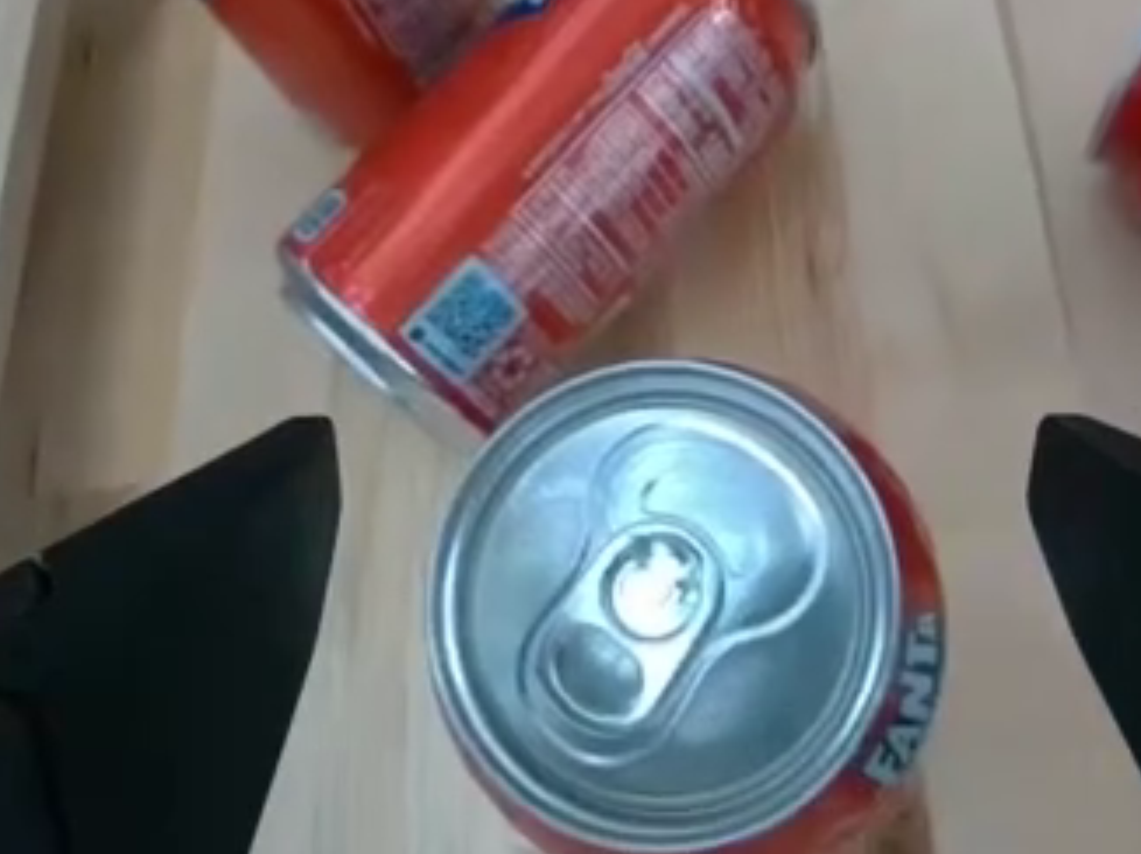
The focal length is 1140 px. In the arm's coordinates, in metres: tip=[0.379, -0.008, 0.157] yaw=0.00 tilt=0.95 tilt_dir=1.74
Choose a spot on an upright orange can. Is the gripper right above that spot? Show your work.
Upright orange can: pixel (673, 628)
Where the gripper would land: (724, 564)
Gap right in the image ≈ -0.007 m
Gap up in the image ≈ -0.006 m
Image right, in the arm's axes = (cos(yaw), sin(yaw)) = (cos(0.00), sin(0.00)) = (1.000, 0.000)
Image up, in the arm's axes = (-sin(yaw), cos(yaw)) = (0.000, 1.000)
Move = gap right × image right + gap up × image up = -0.007 × (1.000, 0.000) + (-0.006) × (0.000, 1.000) = (-0.007, -0.006) m
Goal = tip + move = (0.379, -0.008) + (-0.007, -0.006) = (0.372, -0.014) m
Distance to move = √((-0.007)² + (-0.006)²) = 0.009 m
Lined up (within 0.02 m)? 0.009 < 0.02, so yes
